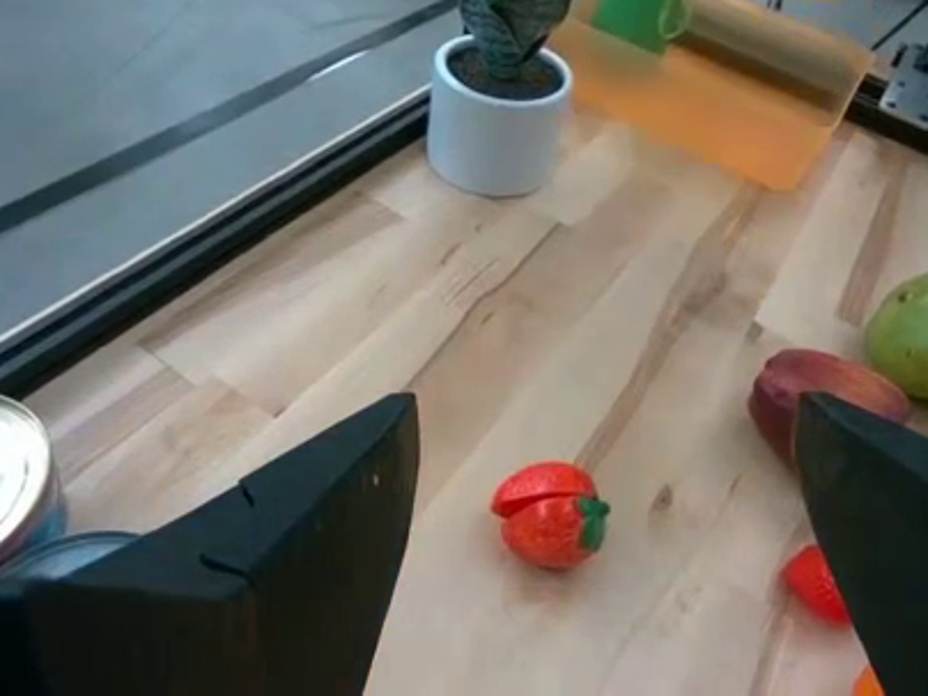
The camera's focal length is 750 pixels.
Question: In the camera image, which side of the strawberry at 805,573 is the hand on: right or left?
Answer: left

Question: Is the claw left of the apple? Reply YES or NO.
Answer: YES

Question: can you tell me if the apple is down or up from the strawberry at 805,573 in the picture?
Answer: up

